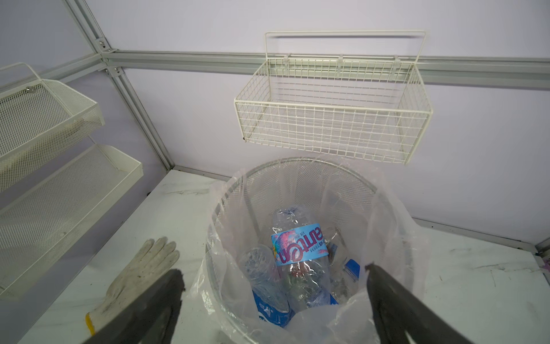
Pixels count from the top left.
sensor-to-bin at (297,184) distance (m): 0.381
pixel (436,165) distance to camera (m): 0.447
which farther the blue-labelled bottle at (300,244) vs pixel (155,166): pixel (155,166)
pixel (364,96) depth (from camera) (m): 0.391
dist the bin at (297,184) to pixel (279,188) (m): 0.037
